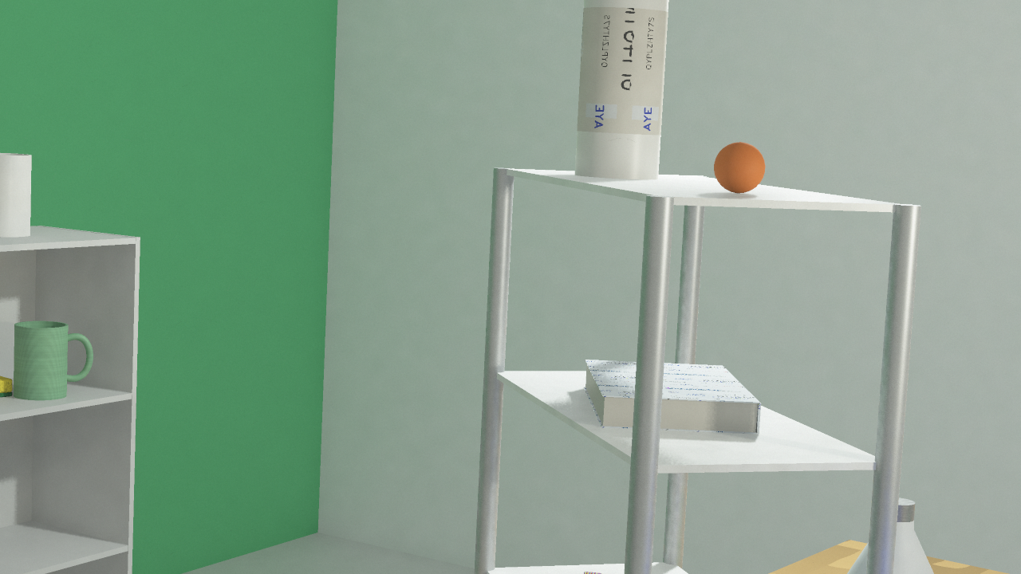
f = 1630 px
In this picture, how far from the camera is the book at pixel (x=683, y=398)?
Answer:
The camera is 132cm from the book at pixel (x=683, y=398).
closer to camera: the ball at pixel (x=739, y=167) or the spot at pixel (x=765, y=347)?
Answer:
The ball at pixel (x=739, y=167) sits closer.
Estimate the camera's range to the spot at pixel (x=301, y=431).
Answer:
Close to 505cm.
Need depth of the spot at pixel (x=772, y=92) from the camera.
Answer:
Its depth is about 425cm.
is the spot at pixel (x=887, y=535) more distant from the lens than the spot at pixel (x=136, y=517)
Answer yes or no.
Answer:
No.
